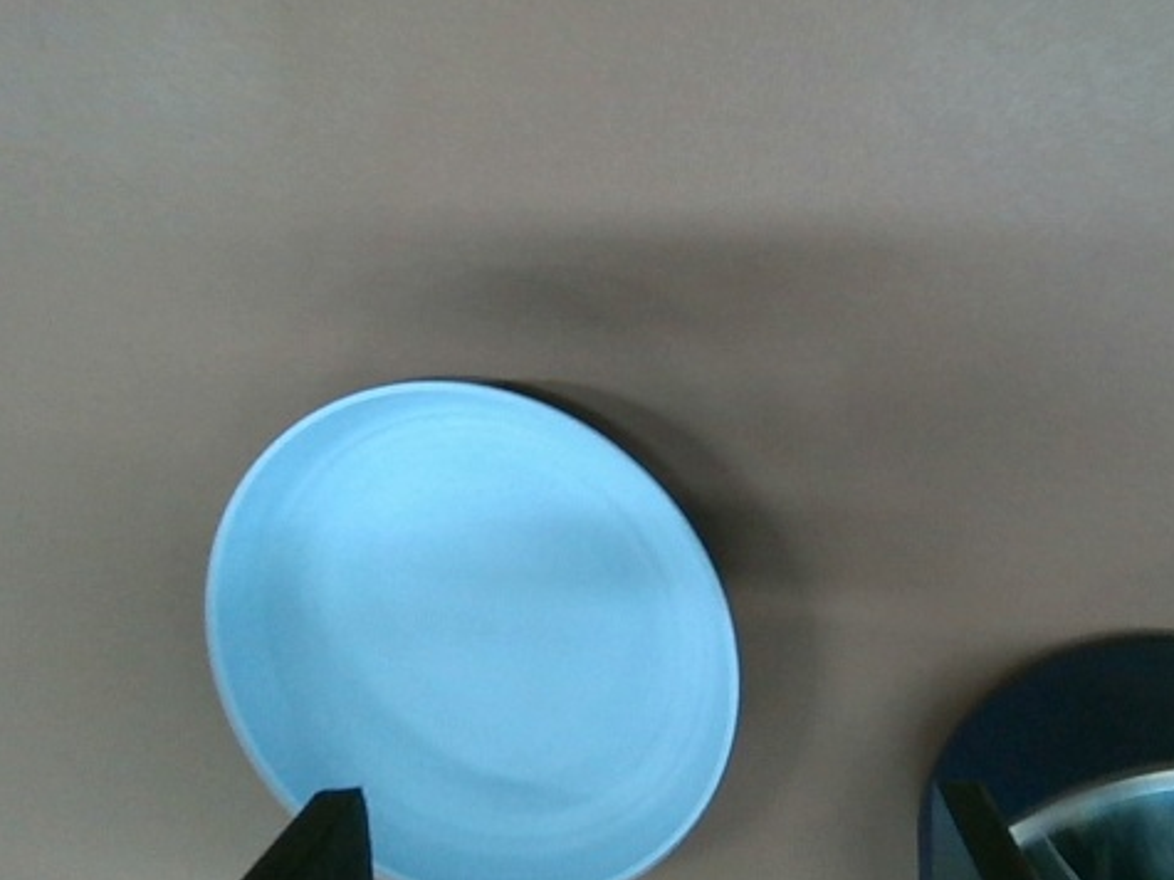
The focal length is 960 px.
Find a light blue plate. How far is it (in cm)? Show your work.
Position in the image: (470, 621)
Edge pixels: (247, 474), (702, 810)
Apparent size = sqrt((702 - 247)^2 + (810 - 474)^2) = 566 px
Actual size ≈ 20.2 cm
Depth = focal length * actual size / apparent size = 960 * 20.2 / 566 = 34.3 cm
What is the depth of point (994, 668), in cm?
33.5
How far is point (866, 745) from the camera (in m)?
0.353
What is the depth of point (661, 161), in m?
0.311
